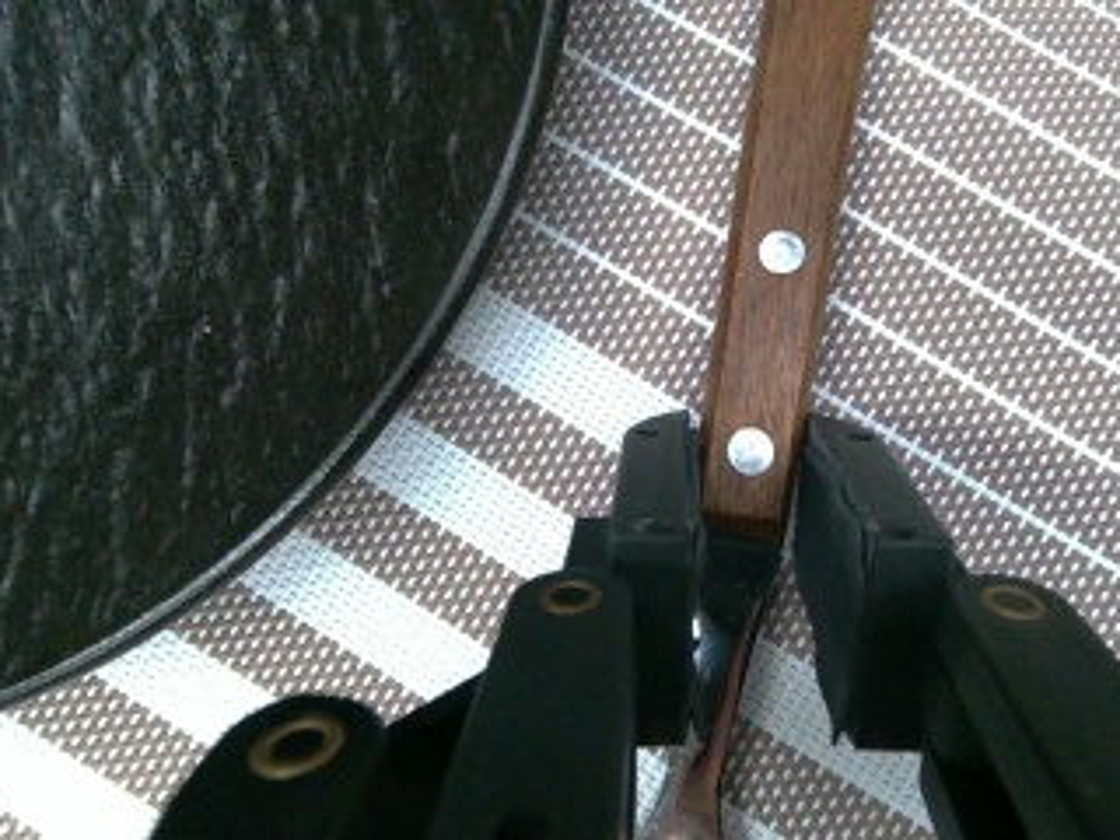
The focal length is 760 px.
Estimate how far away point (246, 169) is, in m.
0.11
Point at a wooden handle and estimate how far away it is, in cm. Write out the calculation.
Position in the image: (813, 36)
Endpoints: (729, 256), (829, 272)
Size in pixels = √((829 − 729)² + (272 − 256)²) = 101 px
Real size ≈ 1.2 cm
Distance from the camera = focal length × real size ÷ size in pixels = 760 × 1.2 ÷ 101 = 9.0 cm
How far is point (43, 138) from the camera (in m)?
0.11
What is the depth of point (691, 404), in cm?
11.5
